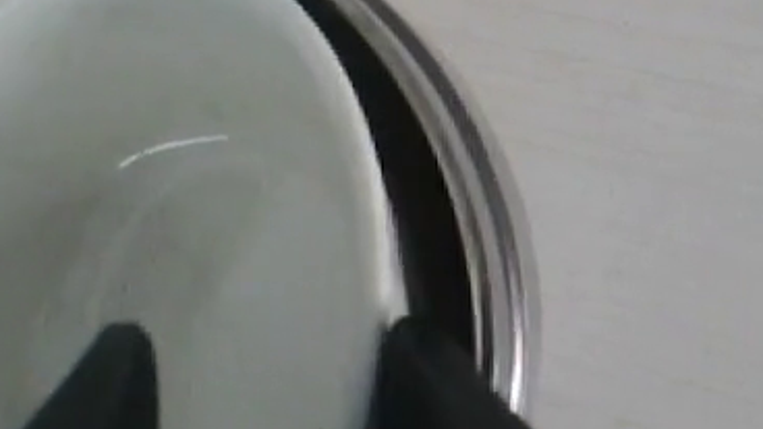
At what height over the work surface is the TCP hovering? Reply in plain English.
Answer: The tips are 4 inches up.
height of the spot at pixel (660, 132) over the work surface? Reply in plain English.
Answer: Its height is 0 inches.
